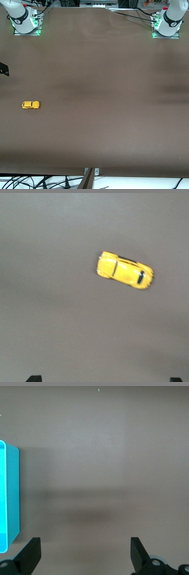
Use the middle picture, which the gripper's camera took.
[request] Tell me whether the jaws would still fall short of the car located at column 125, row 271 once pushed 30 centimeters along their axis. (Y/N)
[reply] N.
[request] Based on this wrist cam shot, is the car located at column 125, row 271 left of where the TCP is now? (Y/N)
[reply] N.
